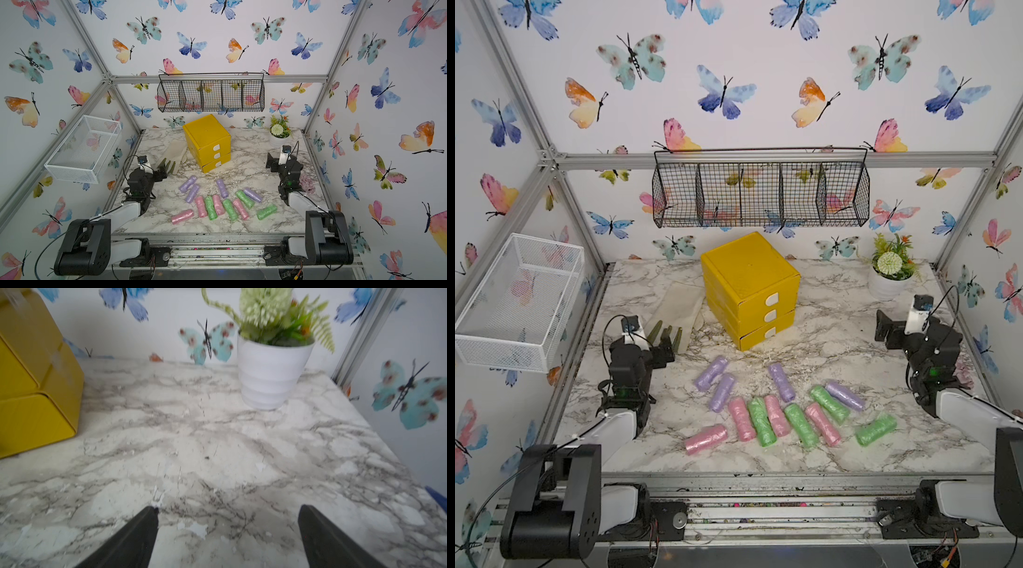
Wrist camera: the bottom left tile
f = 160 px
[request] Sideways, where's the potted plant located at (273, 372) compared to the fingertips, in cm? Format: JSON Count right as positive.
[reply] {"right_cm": 7.6}
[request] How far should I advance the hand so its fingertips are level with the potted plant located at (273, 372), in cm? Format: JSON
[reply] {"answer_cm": 19.4}
